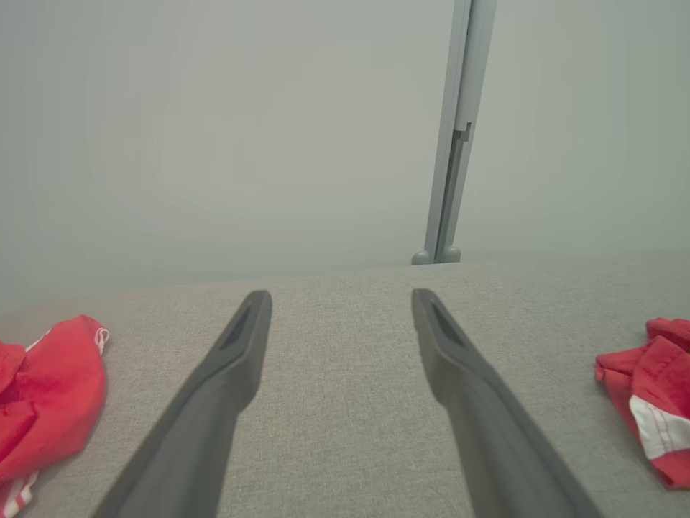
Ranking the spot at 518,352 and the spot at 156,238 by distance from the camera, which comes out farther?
The spot at 156,238.
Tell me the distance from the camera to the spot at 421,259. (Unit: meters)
0.797 meters.
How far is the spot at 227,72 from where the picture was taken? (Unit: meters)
0.571 meters.
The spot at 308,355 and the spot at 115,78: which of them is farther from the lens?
The spot at 115,78.
